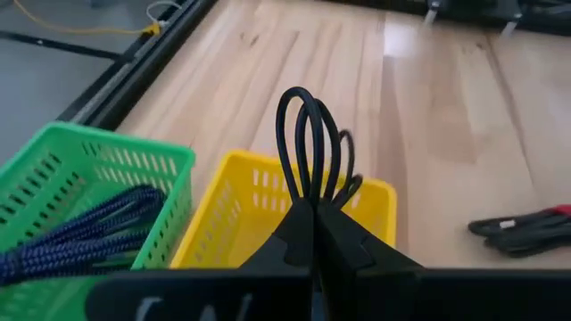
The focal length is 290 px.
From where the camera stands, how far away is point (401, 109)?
1.004 feet

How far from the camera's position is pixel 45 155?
0.657 feet

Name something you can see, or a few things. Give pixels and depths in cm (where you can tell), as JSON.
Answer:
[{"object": "yellow basket", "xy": [267, 209], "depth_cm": 22.1}, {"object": "coiled black cable", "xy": [307, 142]}, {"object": "blue cable", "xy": [76, 234]}, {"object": "green basket", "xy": [85, 193], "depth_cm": 22.8}]

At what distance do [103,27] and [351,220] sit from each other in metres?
2.37

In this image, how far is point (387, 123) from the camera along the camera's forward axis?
0.29 m

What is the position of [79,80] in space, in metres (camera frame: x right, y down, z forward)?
(-1.144, -0.455, 1.573)

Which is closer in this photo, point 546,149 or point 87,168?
point 87,168

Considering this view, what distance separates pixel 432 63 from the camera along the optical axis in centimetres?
35.4

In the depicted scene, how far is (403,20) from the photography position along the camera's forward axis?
16.19 inches

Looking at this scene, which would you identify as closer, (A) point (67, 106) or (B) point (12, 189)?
(B) point (12, 189)

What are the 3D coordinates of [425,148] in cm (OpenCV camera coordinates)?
(13.1, -1.4, 27.5)

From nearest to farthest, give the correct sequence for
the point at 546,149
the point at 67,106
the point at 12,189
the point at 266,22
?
the point at 12,189, the point at 546,149, the point at 266,22, the point at 67,106

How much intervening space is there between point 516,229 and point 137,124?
0.33m

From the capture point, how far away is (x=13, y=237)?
185mm

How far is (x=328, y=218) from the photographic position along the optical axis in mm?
86

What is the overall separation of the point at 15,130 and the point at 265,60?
5.285 feet

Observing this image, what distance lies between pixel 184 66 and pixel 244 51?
7.4 cm

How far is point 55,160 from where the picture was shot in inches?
8.16
